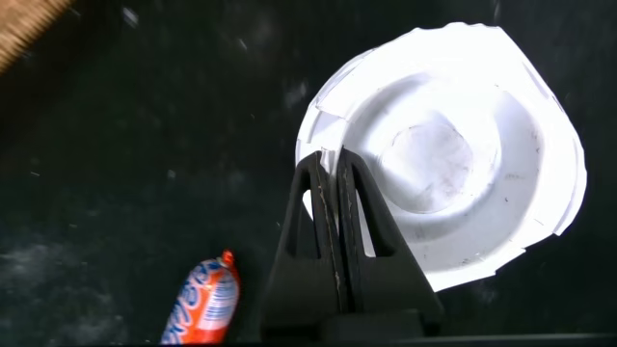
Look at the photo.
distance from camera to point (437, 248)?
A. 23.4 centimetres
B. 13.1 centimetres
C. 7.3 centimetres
B
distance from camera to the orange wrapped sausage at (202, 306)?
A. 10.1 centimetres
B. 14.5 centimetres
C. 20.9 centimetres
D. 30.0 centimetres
B
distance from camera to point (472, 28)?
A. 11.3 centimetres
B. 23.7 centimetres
A
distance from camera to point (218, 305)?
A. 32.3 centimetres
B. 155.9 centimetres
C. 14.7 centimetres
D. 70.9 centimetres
C
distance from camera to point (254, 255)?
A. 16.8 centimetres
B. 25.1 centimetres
A
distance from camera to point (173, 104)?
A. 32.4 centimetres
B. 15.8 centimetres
B
